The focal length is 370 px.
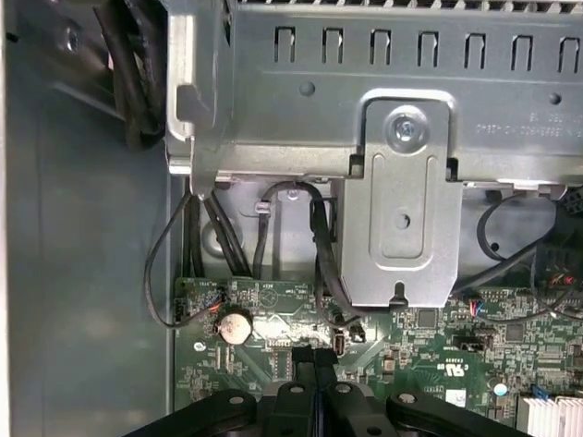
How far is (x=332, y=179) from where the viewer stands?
161 millimetres

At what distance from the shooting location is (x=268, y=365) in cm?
23.9

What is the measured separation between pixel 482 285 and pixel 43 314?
24.5 centimetres

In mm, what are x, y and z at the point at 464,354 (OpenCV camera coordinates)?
(114, 90, 238)

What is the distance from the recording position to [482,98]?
5.80 inches

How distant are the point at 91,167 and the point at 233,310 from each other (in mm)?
128

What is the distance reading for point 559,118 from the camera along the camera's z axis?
14.8cm

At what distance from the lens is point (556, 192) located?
0.164 m

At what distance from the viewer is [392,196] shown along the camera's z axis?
149 mm

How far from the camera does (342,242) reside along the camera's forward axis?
0.151m

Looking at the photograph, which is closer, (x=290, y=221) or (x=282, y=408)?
(x=282, y=408)

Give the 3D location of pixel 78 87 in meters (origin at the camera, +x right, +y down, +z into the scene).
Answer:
(-0.076, -0.047, 0.130)

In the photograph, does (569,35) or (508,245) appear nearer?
(569,35)

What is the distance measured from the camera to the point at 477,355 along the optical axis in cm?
23.8

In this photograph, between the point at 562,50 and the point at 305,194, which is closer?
the point at 562,50

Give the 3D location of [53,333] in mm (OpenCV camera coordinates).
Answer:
(-79, 38, 119)

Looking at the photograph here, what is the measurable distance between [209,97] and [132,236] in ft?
0.338

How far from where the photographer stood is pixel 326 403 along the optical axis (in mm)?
112

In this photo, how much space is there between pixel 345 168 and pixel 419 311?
0.436ft

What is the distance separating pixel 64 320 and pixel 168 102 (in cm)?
8.8

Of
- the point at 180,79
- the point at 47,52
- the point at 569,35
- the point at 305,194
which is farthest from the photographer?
the point at 305,194

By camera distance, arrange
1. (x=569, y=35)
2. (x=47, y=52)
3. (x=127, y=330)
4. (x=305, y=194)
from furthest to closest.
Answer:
(x=305, y=194) > (x=127, y=330) > (x=569, y=35) > (x=47, y=52)

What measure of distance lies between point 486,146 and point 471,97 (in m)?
0.021
